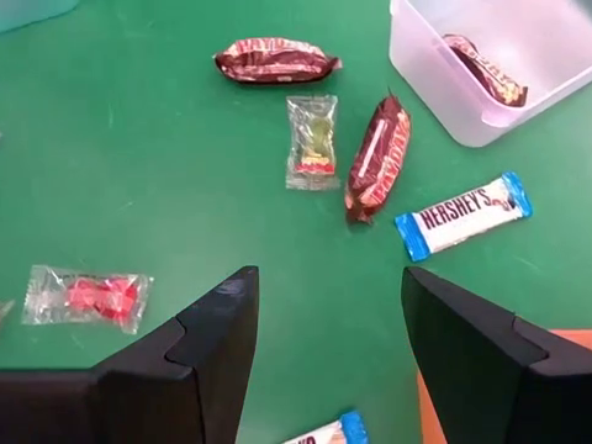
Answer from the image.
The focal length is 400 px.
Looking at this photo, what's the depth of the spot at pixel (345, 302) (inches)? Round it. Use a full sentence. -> The camera depth at the spot at pixel (345, 302) is 10 inches.
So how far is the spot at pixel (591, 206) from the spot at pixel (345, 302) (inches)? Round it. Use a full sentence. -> Between the spot at pixel (591, 206) and the spot at pixel (345, 302), the distance is 7 inches.
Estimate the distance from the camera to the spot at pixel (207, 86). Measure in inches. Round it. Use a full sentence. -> Along the camera's viewing axis, the spot at pixel (207, 86) is 12 inches out.
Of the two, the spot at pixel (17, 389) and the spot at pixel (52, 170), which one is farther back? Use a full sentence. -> Given the spot at pixel (17, 389) and the spot at pixel (52, 170), the farther one from the lens is the spot at pixel (52, 170).
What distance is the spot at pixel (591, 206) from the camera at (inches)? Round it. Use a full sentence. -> The camera is separated from the spot at pixel (591, 206) by 11 inches.
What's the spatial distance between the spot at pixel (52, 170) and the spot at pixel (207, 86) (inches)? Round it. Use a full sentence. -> The spot at pixel (52, 170) and the spot at pixel (207, 86) are 5 inches apart.
